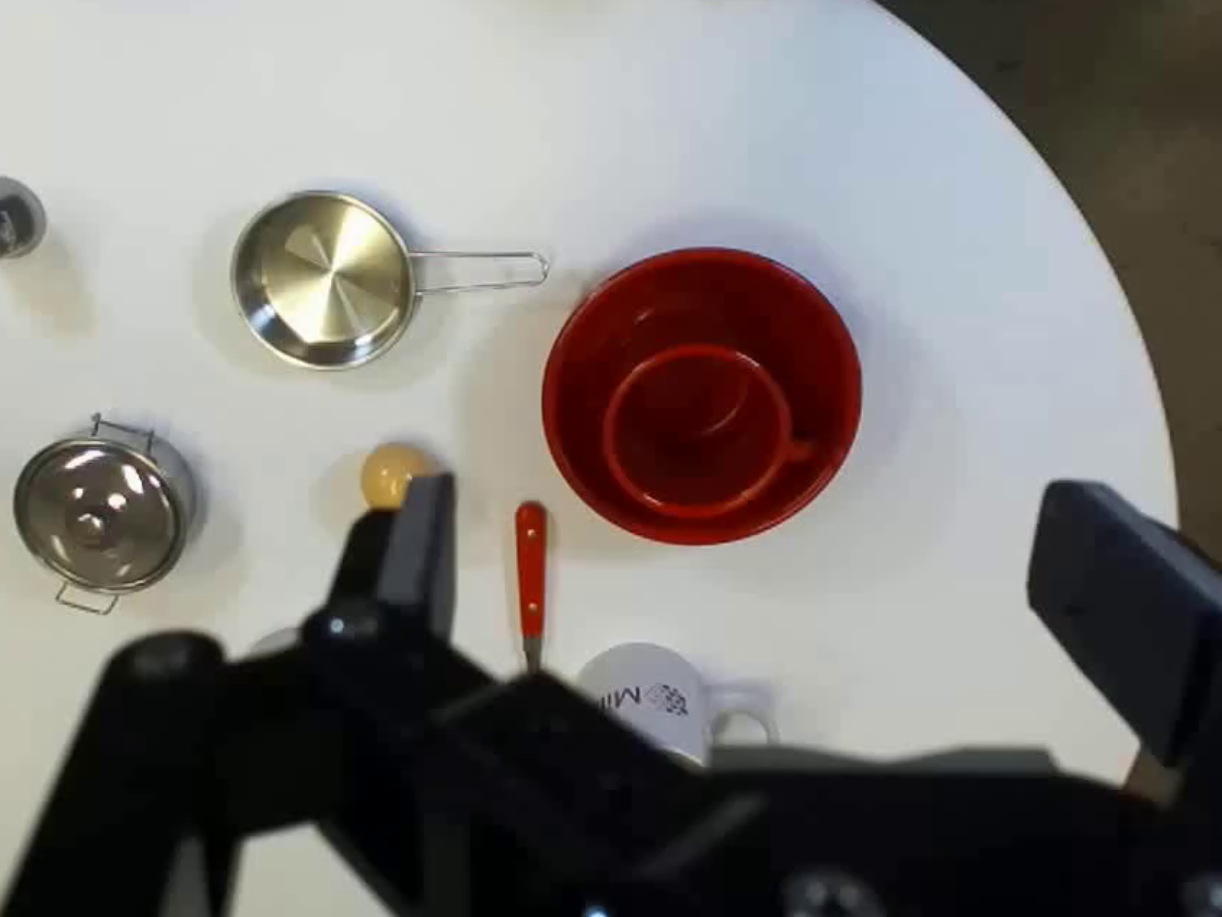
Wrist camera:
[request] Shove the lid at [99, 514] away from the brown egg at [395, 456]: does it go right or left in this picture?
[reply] left
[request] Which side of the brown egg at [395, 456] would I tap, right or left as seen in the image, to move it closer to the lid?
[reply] right
